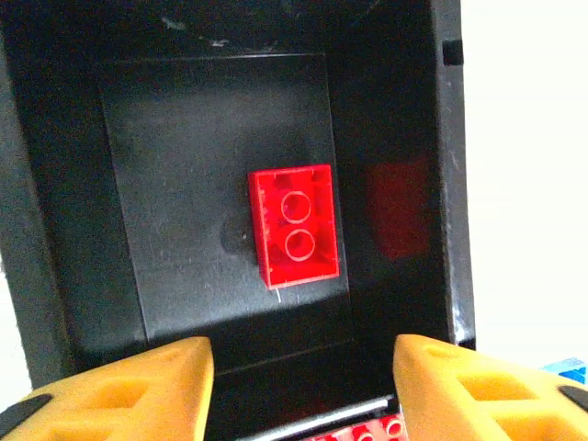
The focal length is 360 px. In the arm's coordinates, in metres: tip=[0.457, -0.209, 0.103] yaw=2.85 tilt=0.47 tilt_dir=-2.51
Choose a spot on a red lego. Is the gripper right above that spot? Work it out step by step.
Red lego: pixel (292, 225)
Where the gripper would land: (254, 283)
Error right in the image ~ 0.014 m
Error up in the image ~ 0.028 m
Image right, in the arm's axes = (cos(yaw), sin(yaw)) = (cos(2.85), sin(2.85)) = (-0.958, 0.287)
Image up, in the arm's axes = (-sin(yaw), cos(yaw)) = (-0.287, -0.958)
Move = error right * image right + error up * image up = 0.014 * (-0.958, 0.287) + 0.028 * (-0.287, -0.958) = (-0.021, -0.023) m
Goal = tip + move = (0.457, -0.209) + (-0.021, -0.023) = (0.436, -0.232) m
Length of the move = sqrt((-0.021)**2 + (-0.023)**2) = 0.031 m
Lined up (within 0.02 m)? 0.031 >= 0.02, so no
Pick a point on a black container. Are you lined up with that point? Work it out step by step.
Black container: pixel (55, 230)
Where the gripper would land: (254, 283)
Error right in the image ~ -0.062 m
Error up in the image ~ 0.033 m
Image right, in the arm's axes = (cos(yaw), sin(yaw)) = (cos(2.85), sin(2.85)) = (-0.958, 0.287)
Image up, in the arm's axes = (-sin(yaw), cos(yaw)) = (-0.287, -0.958)
Move = error right * image right + error up * image up = -0.062 * (-0.958, 0.287) + 0.033 * (-0.287, -0.958) = (0.050, -0.049) m
Goal = tip + move = (0.457, -0.209) + (0.050, -0.049) = (0.507, -0.258) m
Length of the move = sqrt(0.050**2 + (-0.049)**2) = 0.070 m
Lined up (within 0.02 m)? 0.070 >= 0.02, so no
